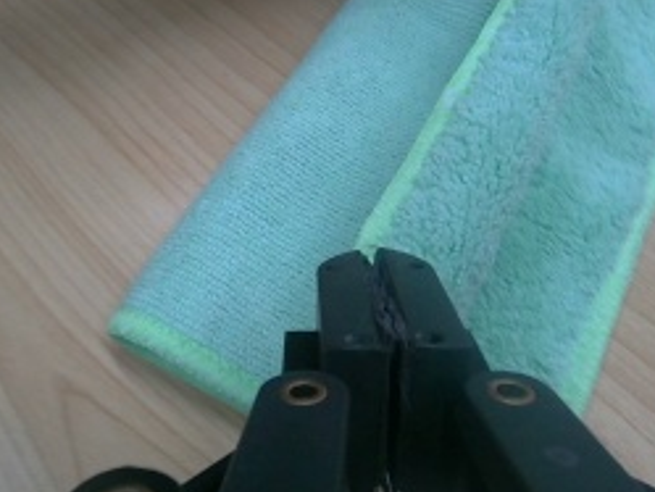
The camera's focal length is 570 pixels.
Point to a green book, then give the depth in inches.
green book not found

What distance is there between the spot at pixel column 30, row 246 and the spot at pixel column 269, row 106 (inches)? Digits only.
3.6

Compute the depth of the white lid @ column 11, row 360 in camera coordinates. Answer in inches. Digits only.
no white lid visible

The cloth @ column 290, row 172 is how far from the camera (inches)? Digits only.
7.2

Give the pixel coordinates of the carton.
not in view

